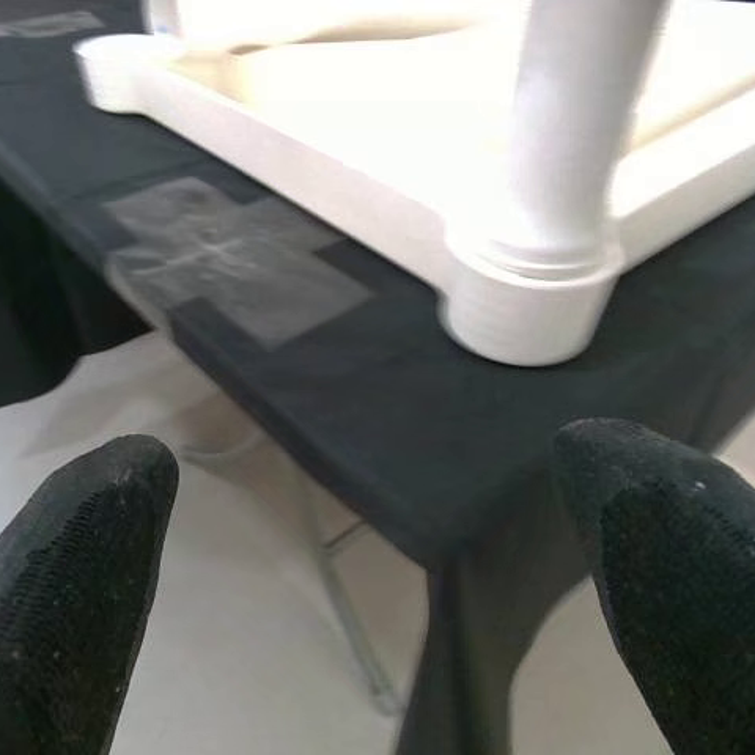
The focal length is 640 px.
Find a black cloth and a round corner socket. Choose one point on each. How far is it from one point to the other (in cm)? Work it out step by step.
Black cloth: pixel (423, 433), depth ~ 20.6 cm
Round corner socket: pixel (518, 321), depth ~ 22.1 cm
Gap across the image ~ 5.1 cm
Depth gap = 22.1 - 20.6 = 1.5 cm
Distance = sqrt(gap across the image**2 + depth gap**2) = sqrt(5.1**2 + 1.5**2) = 5.3 cm
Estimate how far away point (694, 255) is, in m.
0.286
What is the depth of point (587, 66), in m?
0.180
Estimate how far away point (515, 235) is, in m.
0.213
